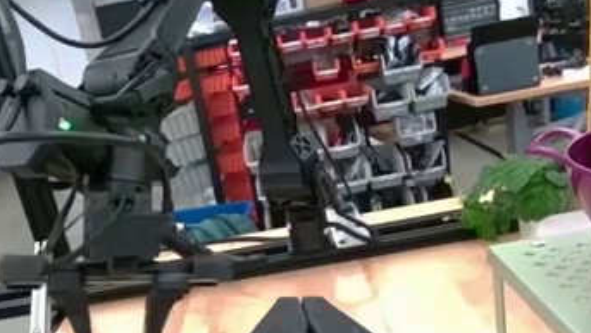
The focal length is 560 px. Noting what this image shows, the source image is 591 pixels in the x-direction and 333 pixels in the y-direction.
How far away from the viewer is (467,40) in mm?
2374

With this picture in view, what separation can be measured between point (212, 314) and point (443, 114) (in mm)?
1924

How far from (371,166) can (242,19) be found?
5.961 feet

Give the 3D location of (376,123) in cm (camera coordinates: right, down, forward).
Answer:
(33.6, -17.7, 245.1)

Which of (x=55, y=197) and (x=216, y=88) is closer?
(x=55, y=197)

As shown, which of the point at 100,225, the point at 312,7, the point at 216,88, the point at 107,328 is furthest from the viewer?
the point at 216,88

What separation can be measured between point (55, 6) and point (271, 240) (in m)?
4.722

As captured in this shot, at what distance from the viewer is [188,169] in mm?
2923

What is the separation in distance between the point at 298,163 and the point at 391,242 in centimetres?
17.4

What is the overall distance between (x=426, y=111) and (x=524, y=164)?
175.4 centimetres

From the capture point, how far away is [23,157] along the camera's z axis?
383 millimetres

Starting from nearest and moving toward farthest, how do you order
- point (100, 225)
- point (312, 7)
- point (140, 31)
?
point (100, 225)
point (140, 31)
point (312, 7)

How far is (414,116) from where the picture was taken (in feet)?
7.805

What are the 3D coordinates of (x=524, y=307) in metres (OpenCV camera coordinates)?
(0.233, 0.145, 0.580)

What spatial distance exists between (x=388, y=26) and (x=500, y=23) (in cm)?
42.8

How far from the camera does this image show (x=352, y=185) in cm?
241.0

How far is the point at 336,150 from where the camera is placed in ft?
7.838

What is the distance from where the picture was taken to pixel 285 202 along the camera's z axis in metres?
0.777

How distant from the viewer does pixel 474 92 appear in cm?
237.8

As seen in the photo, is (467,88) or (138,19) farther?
(467,88)

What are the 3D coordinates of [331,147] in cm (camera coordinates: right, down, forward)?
(14.5, -7.4, 240.1)

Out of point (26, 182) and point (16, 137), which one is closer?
point (16, 137)

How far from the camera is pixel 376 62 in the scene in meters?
2.363
